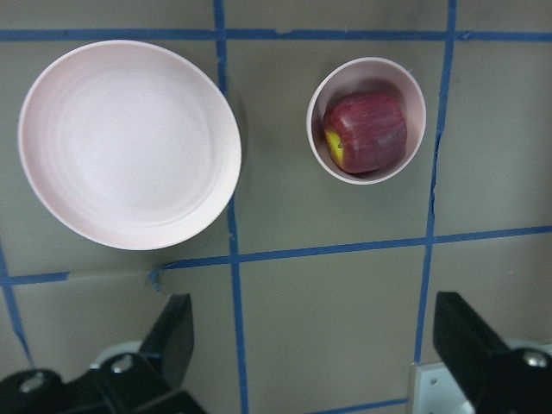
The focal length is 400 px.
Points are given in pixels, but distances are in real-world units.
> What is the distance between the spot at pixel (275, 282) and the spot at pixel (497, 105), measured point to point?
12.9 in.
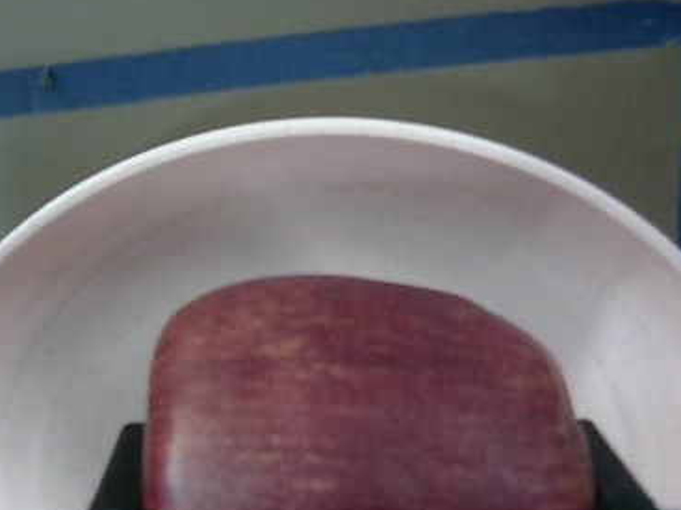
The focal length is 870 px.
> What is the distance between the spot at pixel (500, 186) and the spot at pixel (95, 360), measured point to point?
3.8 in.
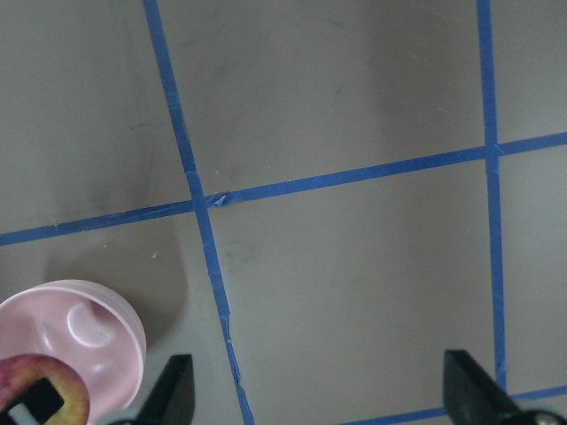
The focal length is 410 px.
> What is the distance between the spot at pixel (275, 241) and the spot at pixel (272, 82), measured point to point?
4.9 in.
